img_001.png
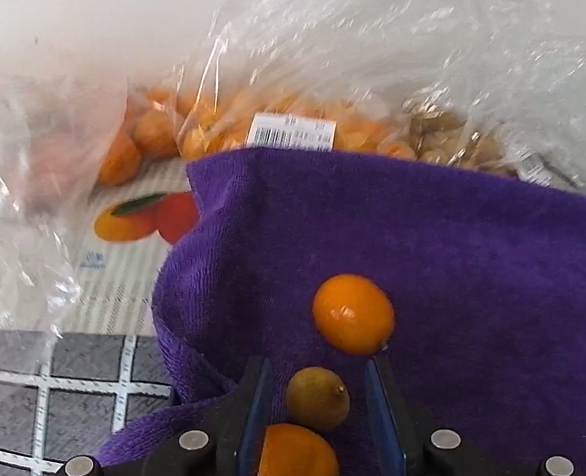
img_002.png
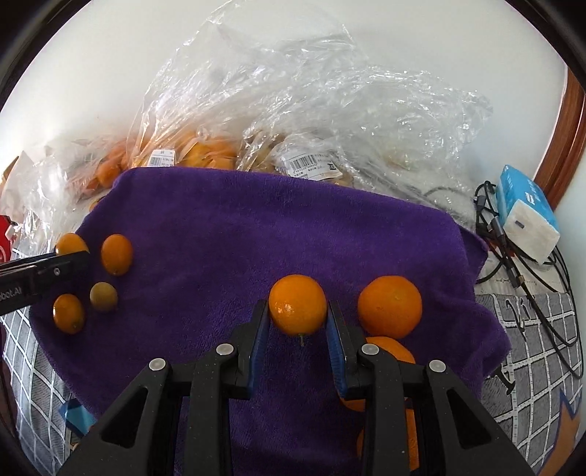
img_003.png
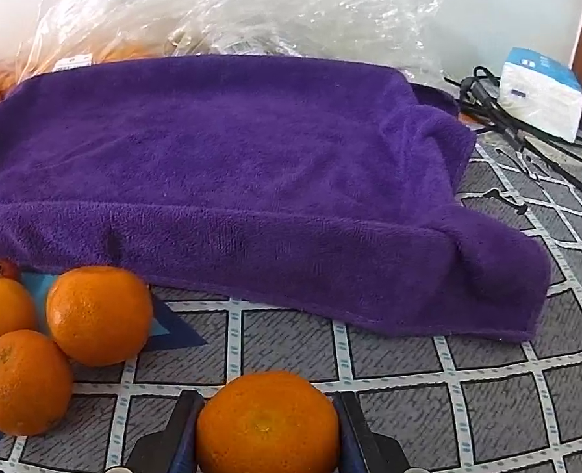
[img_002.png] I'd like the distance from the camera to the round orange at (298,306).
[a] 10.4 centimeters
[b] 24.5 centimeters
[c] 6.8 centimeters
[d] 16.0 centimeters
[a]
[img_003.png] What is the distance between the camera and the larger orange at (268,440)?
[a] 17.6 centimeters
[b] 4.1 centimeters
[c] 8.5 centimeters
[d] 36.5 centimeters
[c]
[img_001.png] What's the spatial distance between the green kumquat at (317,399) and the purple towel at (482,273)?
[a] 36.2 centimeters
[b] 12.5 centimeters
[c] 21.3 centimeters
[b]
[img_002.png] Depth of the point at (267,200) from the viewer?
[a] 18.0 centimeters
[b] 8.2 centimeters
[a]
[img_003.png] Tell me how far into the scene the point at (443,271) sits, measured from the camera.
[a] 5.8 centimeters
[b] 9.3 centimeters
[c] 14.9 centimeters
[c]
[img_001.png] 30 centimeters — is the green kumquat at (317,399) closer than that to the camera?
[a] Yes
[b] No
[a]
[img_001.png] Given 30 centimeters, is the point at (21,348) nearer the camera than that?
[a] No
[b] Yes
[b]
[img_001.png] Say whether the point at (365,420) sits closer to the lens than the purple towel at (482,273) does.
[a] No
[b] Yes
[b]
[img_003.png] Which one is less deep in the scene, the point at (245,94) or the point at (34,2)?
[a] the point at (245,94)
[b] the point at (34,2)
[a]
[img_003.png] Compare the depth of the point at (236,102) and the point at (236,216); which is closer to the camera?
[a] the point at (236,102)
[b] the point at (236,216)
[b]
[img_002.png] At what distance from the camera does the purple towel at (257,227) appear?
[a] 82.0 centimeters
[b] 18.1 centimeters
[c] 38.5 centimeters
[b]
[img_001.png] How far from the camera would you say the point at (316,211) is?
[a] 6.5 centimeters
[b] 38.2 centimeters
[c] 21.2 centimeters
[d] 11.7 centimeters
[c]
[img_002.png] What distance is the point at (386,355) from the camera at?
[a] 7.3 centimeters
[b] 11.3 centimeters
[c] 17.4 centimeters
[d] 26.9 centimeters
[a]
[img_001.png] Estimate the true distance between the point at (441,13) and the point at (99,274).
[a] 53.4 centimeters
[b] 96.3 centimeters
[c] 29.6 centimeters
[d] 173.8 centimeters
[c]
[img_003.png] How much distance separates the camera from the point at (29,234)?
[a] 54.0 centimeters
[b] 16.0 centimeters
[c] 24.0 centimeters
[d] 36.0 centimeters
[b]
